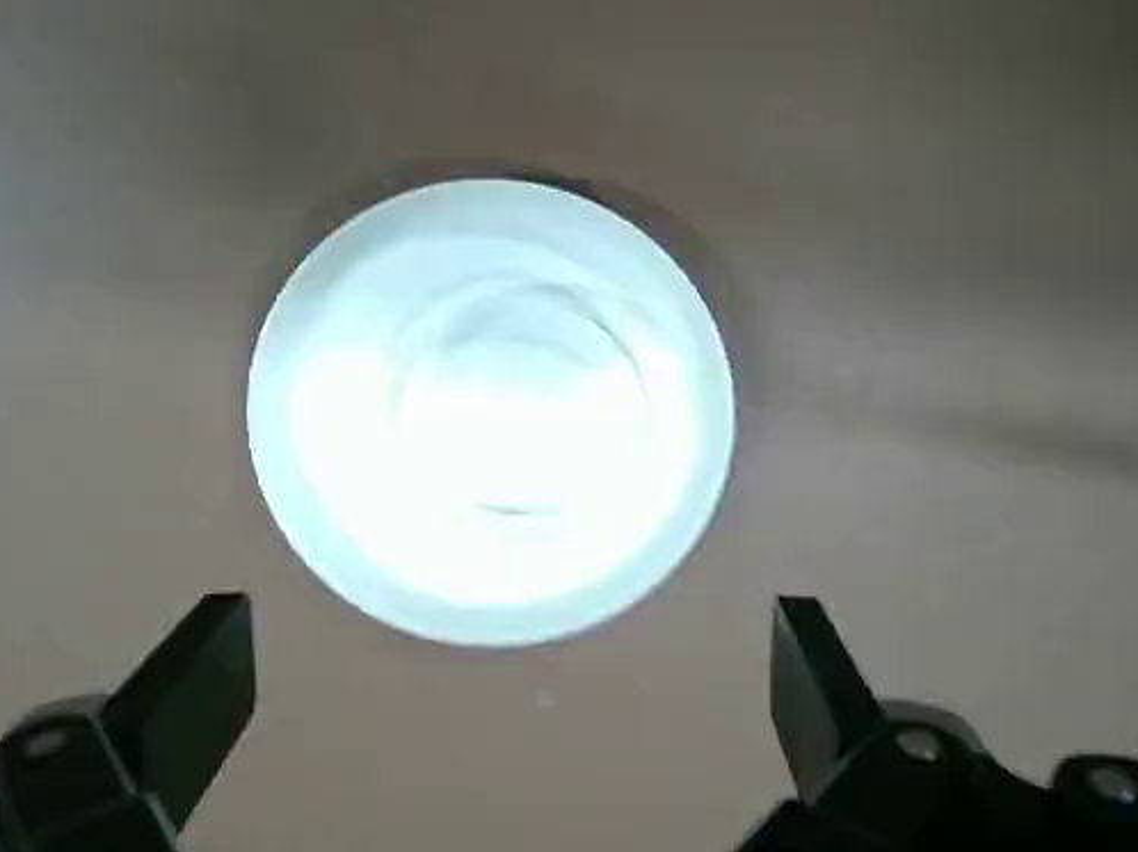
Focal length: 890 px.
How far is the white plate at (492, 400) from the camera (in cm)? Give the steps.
Real size ~ 18.5 cm
Opposite edges: (247, 413), (732, 413)
Size in pixels = 732 - 247 = 485 px
Depth = focal length * real size / size in pixels = 890 * 18.5 / 485 = 33.9 cm
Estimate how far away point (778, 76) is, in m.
0.33
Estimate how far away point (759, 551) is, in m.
0.37
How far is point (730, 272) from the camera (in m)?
0.35
